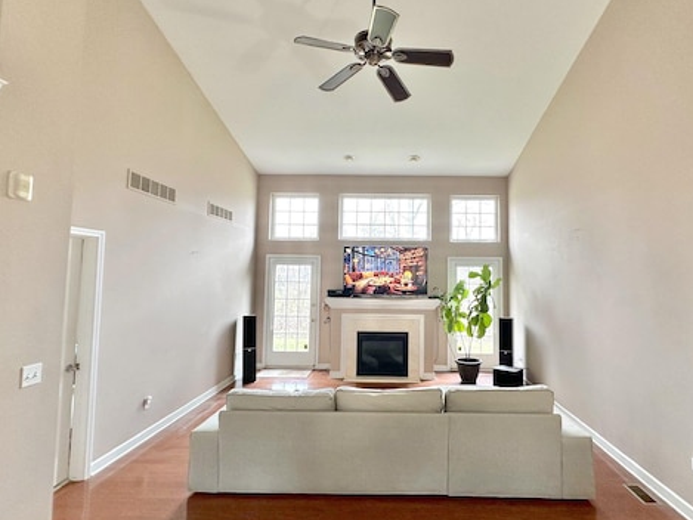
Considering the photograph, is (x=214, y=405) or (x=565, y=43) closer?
(x=565, y=43)

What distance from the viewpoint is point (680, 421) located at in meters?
2.62

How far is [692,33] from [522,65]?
217 centimetres

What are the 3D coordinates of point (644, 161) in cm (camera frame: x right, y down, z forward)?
(233, -76, 299)

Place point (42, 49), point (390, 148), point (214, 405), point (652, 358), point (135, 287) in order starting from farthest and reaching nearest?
point (390, 148)
point (214, 405)
point (135, 287)
point (652, 358)
point (42, 49)

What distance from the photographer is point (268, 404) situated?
3162 mm

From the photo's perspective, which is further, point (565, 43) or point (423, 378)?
point (423, 378)

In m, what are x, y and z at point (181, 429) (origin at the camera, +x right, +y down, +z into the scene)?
(-1.69, 1.76, 4.59)

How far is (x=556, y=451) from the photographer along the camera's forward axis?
9.39 feet

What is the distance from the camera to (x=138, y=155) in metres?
4.04

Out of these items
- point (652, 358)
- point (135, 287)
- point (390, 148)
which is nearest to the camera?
point (652, 358)

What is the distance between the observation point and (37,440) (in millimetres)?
2450

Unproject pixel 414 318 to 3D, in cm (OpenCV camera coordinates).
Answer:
(118, 98, 694)

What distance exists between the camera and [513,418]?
2918 mm

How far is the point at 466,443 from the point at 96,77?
3939mm

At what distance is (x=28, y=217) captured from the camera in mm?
2333

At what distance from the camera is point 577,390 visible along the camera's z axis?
4.32m

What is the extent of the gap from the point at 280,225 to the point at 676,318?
660 cm

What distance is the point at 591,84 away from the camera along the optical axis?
154 inches

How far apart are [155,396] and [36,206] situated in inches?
105

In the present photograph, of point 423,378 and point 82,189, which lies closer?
point 82,189

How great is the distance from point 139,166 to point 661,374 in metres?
4.68

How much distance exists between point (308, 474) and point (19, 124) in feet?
8.96
